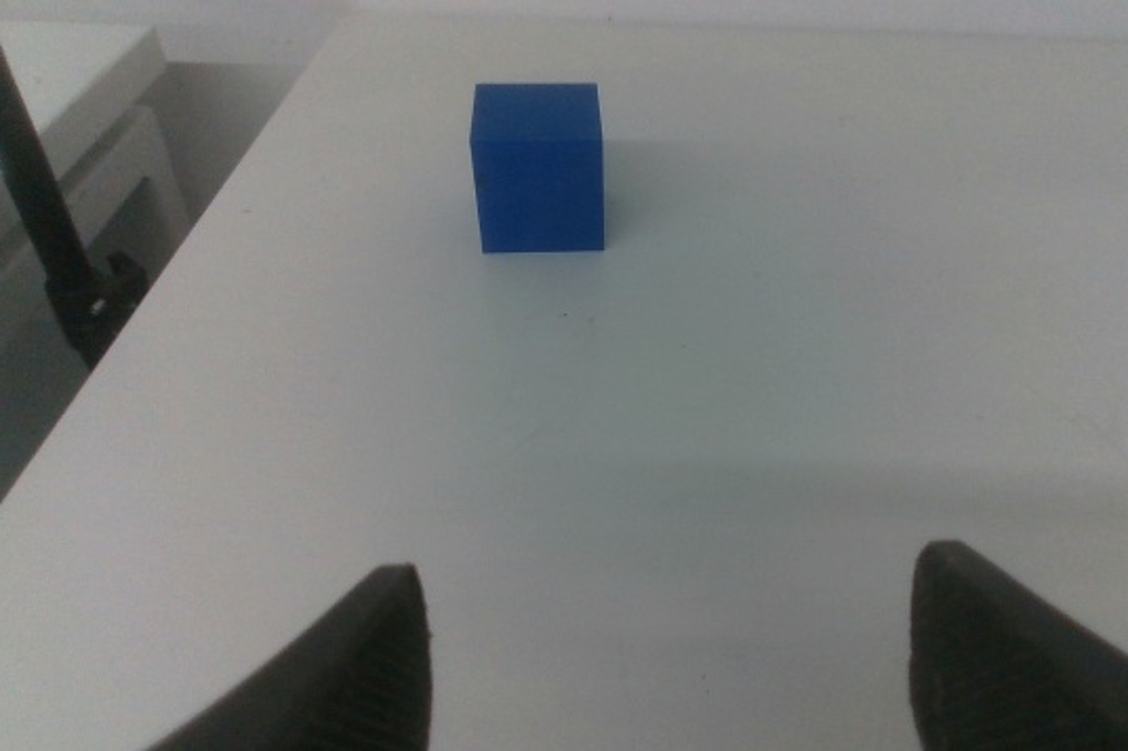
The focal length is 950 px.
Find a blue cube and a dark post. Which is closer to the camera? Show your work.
Blue cube: pixel (537, 167), depth ~ 36.9 cm
Dark post: pixel (36, 211), depth ~ 43.3 cm
Compare the depths: 36.9 < 43.3
Answer: blue cube
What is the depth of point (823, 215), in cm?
42.1
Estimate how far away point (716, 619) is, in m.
0.256
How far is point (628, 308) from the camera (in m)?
0.367
